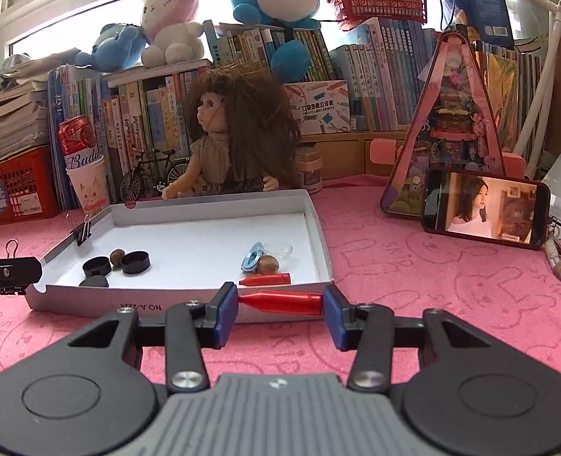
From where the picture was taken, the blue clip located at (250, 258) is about 0.309 meters away.
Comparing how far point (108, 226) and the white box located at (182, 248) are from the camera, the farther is point (108, 226).
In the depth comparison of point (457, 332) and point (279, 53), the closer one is point (457, 332).
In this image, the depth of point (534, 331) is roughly 0.175 meters.
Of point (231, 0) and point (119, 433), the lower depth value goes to point (119, 433).
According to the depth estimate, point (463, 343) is 0.072 meters from the camera.
